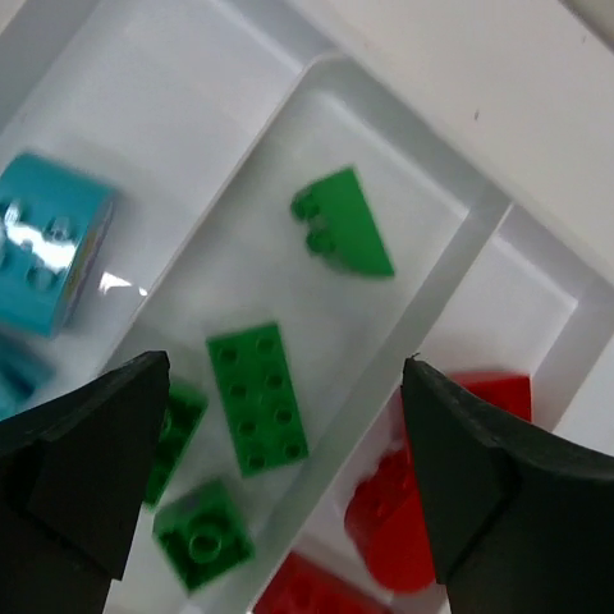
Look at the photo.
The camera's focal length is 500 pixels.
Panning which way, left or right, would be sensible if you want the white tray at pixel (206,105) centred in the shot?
left
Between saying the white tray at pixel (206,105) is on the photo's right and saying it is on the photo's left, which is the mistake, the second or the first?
the first
